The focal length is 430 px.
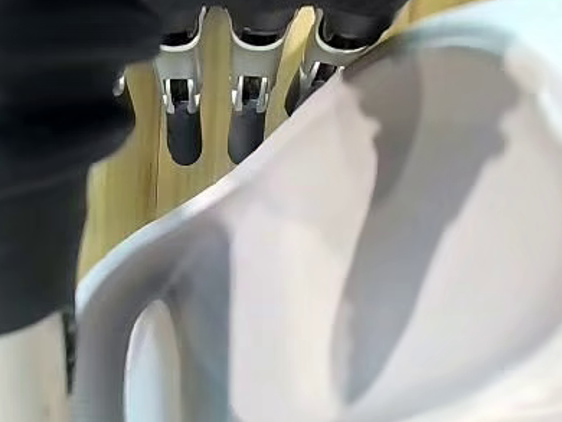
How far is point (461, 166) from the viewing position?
121 mm

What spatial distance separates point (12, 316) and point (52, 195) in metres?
0.02

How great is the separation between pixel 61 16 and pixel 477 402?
0.12 m

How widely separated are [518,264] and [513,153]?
0.089ft

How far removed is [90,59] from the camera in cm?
4.7

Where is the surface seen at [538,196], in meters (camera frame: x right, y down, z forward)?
(0.060, -0.004, 0.112)

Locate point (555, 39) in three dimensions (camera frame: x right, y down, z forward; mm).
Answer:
(61, -39, 105)

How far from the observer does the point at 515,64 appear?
0.11 m

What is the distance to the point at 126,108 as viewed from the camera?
59 mm

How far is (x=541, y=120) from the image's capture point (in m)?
0.11

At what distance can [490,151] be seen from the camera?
11.7 centimetres

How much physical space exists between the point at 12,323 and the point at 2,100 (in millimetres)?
29

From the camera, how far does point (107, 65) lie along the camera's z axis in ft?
0.17

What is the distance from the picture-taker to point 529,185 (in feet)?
0.37

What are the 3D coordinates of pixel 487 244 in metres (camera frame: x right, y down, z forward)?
(0.052, 0.008, 0.121)

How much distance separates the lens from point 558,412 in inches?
4.64

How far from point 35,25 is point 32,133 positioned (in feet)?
0.04
